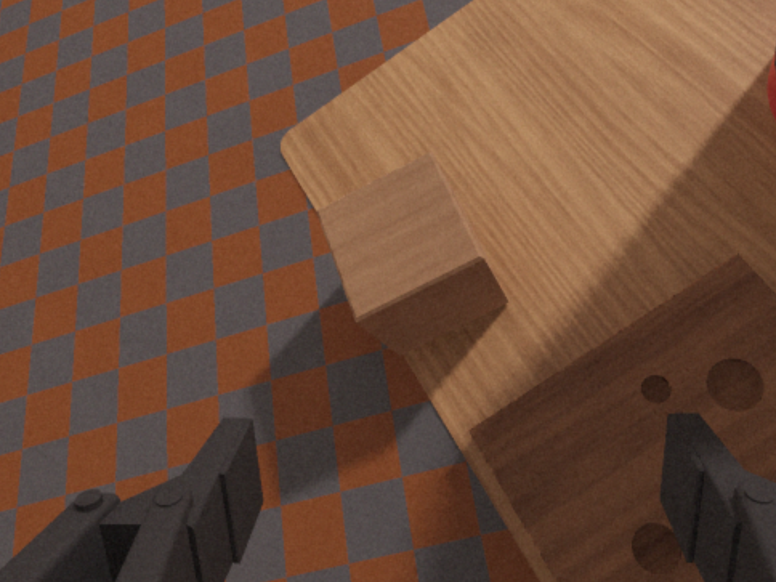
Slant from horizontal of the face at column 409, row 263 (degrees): 0
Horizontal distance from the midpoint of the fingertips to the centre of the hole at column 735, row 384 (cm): 7
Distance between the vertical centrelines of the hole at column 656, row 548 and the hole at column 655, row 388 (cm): 4
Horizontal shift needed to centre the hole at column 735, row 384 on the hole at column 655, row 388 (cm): 2
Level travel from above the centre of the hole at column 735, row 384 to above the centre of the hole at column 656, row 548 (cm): 5
